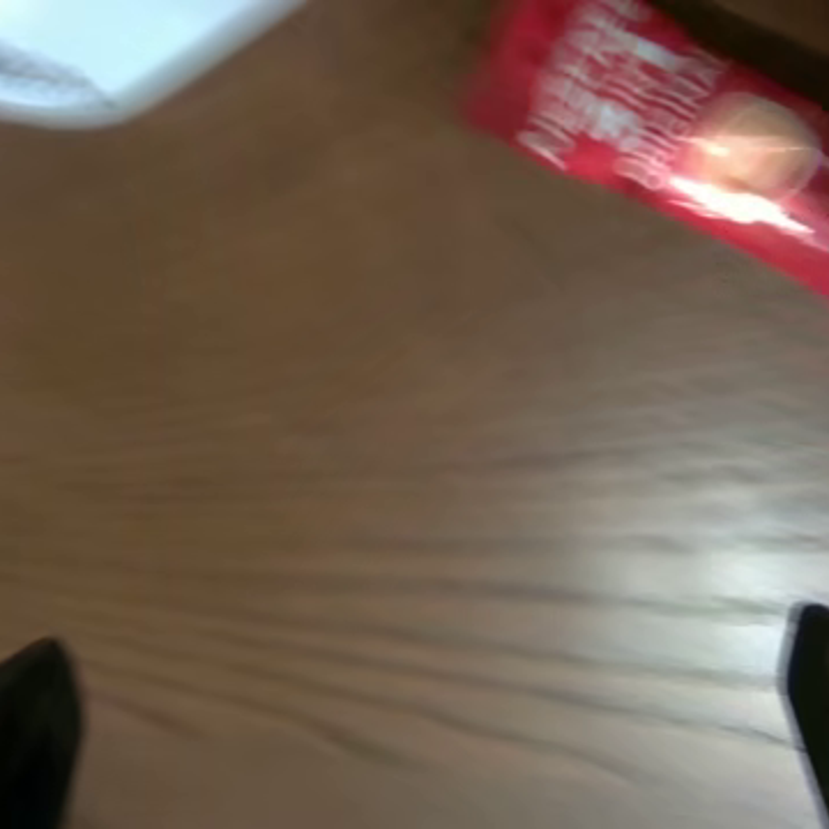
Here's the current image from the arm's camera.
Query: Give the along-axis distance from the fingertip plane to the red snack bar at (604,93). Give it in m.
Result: Looks like 0.066 metres.
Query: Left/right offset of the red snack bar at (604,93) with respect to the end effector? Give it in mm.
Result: It comes to 33 millimetres to the right.
